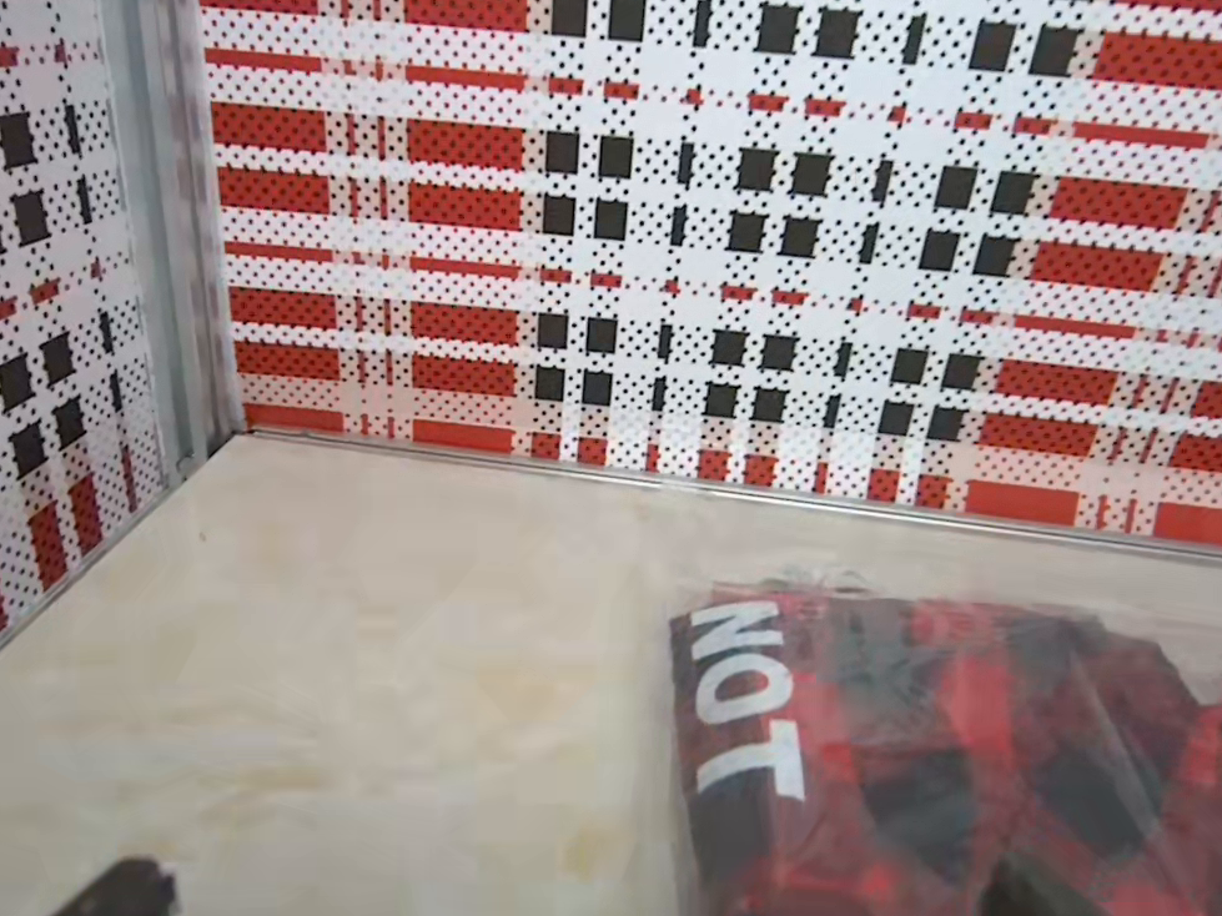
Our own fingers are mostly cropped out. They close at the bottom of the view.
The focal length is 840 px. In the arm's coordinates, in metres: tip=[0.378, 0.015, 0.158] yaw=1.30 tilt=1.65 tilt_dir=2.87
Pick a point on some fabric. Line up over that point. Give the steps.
Fabric: at (901, 741)
Spot straight below the gripper: below the image
Error right in the image ≈ 0.120 m
Error up in the image ≈ 0.148 m
Image right, in the arm's axes = (cos(yaw), sin(yaw)) = (cos(1.30), sin(1.30)) = (0.267, 0.964)
Image up, in the arm's axes = (-sin(yaw), cos(yaw)) = (-0.964, 0.267)
Move = error right × image right + error up × image up = 0.120 × (0.267, 0.964) + 0.148 × (-0.964, 0.267) = (-0.111, 0.155) m
New position = tip + move = (0.378, 0.015) + (-0.111, 0.155) = (0.267, 0.170) m
Length of the move = √((-0.111)² + 0.155²) = 0.191 m
Already lined up (within 0.02 m)? 0.191 ≥ 0.02, so no
